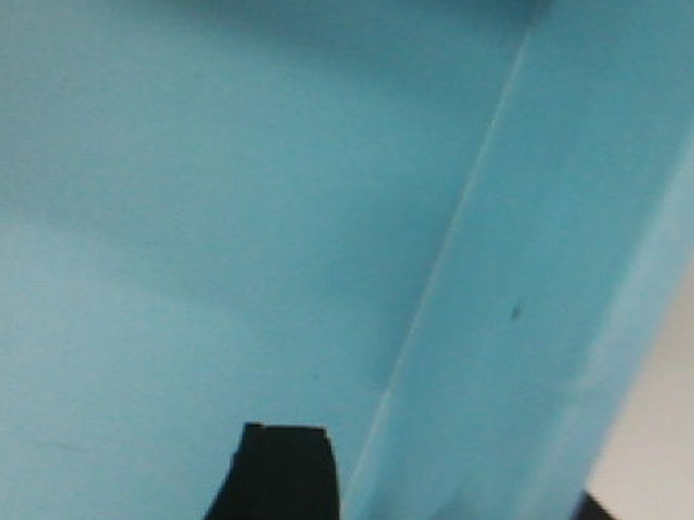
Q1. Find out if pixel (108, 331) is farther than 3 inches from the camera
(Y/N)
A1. Y.

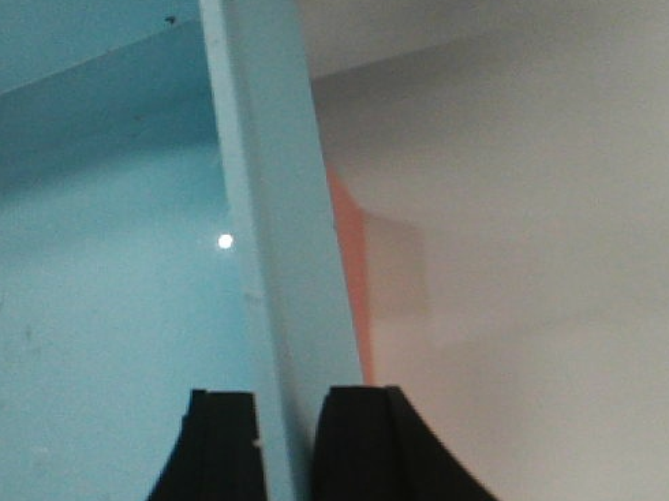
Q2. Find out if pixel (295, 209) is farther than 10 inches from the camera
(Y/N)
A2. N.

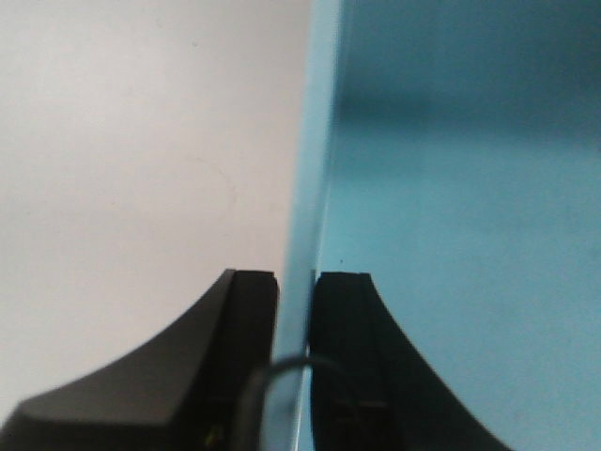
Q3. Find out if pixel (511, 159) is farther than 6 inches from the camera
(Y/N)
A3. Y.

